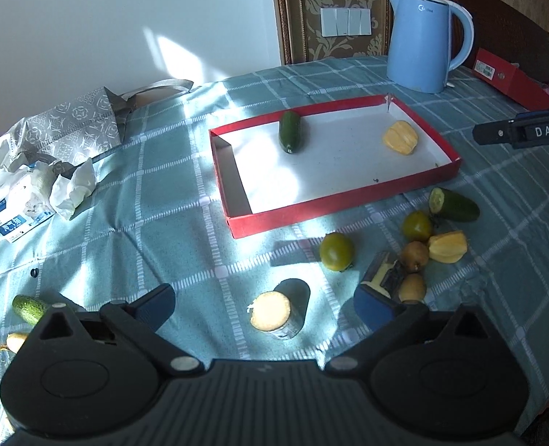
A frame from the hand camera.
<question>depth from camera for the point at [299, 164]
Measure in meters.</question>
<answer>0.351 m.</answer>
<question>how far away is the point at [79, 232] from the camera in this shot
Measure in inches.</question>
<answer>12.4 in.</answer>
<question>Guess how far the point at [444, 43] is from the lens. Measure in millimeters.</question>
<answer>408 mm.</answer>
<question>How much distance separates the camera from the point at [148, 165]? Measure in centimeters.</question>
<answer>39.2 cm.</answer>
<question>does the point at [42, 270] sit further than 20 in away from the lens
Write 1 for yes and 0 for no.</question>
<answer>0</answer>
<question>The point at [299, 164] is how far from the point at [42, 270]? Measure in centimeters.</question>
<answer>39.9 cm.</answer>
